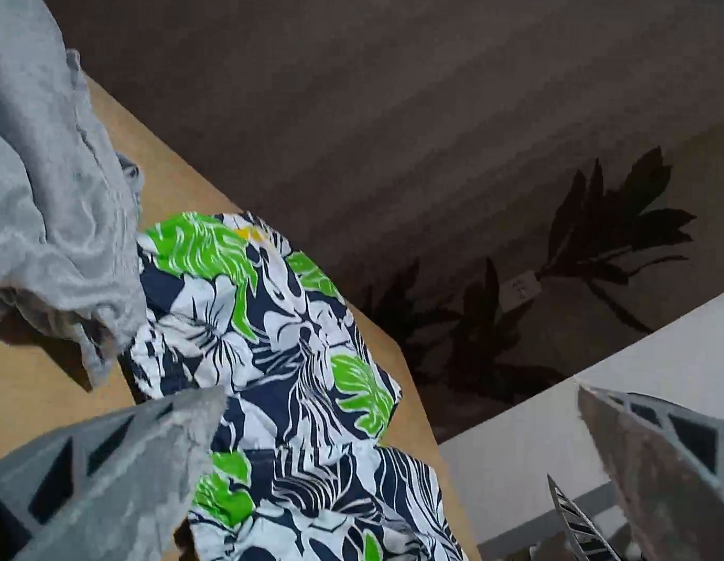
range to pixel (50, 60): 1 foot
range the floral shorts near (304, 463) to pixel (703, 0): 5 feet
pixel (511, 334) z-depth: 5 feet
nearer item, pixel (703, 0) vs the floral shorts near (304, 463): the floral shorts near (304, 463)
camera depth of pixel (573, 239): 5 feet
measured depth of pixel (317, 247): 5 feet
